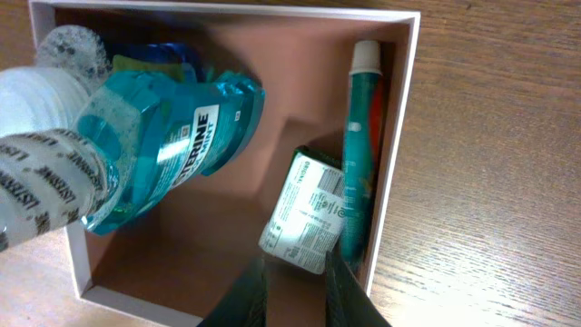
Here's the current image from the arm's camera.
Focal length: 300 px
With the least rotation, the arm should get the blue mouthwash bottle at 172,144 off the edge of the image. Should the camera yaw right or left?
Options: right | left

right

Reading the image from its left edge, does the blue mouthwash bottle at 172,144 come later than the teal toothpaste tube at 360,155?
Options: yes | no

no

